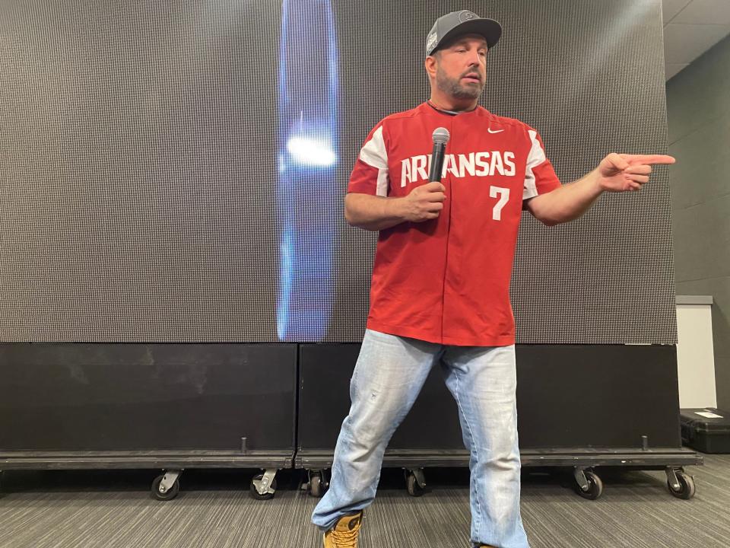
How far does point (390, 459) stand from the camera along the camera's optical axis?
171 centimetres

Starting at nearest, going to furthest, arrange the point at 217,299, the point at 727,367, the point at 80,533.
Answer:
1. the point at 80,533
2. the point at 217,299
3. the point at 727,367

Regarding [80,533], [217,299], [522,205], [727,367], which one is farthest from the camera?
[727,367]

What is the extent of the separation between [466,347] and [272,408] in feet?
3.35

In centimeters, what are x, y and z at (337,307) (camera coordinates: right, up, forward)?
(-12, -14, 183)

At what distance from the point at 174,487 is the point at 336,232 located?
1.22m

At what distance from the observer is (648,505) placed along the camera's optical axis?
65.1 inches

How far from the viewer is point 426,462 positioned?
5.57 ft

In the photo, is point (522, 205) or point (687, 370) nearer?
point (522, 205)

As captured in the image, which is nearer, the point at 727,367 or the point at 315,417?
the point at 315,417

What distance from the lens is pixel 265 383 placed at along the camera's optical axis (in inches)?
70.7

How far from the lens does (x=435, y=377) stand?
1.81 m

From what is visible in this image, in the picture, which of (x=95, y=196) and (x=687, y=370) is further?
(x=687, y=370)

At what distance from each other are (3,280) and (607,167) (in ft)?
7.61

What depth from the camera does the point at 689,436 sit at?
2312mm

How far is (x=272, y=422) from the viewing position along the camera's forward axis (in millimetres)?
1778

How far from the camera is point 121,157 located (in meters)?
1.87

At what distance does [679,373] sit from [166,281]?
3.14m

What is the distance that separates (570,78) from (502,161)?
3.69ft

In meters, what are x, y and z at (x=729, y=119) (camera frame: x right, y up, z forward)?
(2.42, 1.02, 2.84)

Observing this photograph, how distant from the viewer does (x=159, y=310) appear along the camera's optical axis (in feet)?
6.02

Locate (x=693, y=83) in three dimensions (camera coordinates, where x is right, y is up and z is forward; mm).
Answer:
(2422, 1403, 3143)

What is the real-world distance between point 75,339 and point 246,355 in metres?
0.74
